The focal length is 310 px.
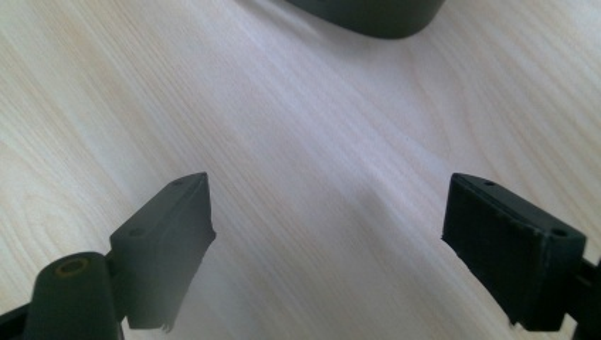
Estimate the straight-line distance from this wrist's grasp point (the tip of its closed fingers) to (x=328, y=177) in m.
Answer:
0.033

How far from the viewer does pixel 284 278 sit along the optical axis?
144 millimetres

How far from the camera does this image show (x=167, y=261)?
0.071 meters

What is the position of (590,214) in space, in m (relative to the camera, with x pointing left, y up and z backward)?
(-0.138, -0.021, -0.146)

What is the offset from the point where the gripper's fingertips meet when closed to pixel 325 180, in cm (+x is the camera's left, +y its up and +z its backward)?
(-0.3, 0.1, -3.3)

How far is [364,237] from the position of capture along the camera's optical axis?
14.4 centimetres

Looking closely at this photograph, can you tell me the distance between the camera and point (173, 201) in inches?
3.11

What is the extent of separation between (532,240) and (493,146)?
9.6cm

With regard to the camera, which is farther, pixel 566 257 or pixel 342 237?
pixel 342 237

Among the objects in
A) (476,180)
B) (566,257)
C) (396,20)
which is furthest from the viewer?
(396,20)

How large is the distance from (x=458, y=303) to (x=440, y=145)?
2.95 inches

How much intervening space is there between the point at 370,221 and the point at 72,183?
14.2 cm

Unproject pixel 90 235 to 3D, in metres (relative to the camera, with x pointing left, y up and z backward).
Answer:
(0.099, -0.031, -0.144)

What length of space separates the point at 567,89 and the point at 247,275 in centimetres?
17.7

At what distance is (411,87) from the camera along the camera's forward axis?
0.147 meters

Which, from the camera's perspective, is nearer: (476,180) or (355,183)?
(476,180)

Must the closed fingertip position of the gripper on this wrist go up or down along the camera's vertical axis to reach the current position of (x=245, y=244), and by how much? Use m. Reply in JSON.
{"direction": "down", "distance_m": 0.028}

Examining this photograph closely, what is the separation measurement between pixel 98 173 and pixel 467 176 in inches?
6.10

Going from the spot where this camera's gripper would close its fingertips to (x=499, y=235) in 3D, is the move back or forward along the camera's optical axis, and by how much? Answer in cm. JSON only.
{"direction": "back", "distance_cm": 3.8}

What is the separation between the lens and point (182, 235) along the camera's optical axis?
7.9 cm

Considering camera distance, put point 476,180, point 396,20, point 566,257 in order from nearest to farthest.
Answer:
point 566,257, point 476,180, point 396,20

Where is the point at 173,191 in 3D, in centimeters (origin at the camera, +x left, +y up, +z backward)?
(3.5, -0.6, -8.6)

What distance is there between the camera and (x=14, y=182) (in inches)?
5.68

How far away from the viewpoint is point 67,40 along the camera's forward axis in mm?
148

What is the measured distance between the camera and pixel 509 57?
0.486 feet

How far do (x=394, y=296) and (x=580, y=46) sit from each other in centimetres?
15.0

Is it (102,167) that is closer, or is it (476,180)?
(476,180)
